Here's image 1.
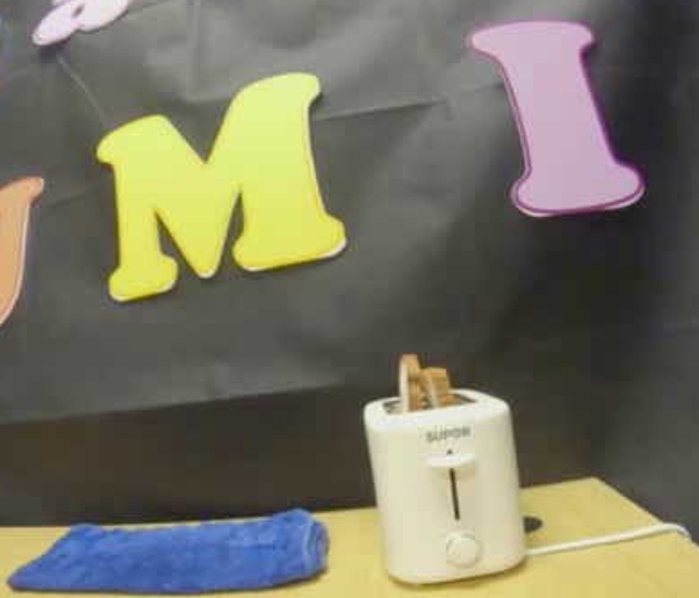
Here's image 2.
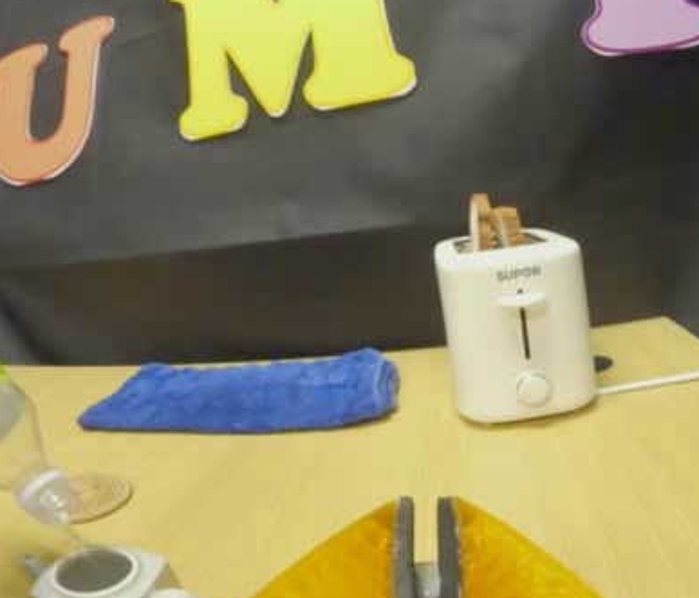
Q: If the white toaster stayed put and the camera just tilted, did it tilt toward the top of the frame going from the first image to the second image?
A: no
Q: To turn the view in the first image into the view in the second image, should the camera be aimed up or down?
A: down
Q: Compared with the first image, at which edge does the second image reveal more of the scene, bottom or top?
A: bottom
